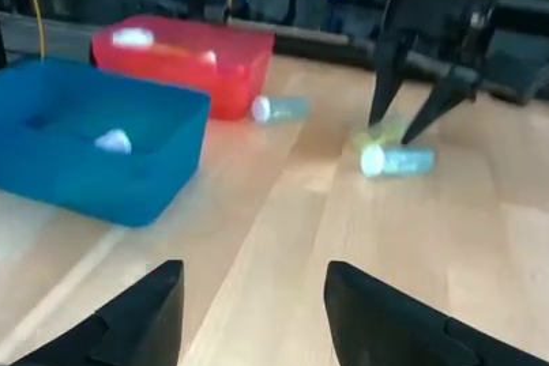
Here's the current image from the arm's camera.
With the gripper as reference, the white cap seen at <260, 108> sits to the right.
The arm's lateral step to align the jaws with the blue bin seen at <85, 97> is 135 mm to the left.
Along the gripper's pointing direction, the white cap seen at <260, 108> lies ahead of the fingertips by 392 mm.
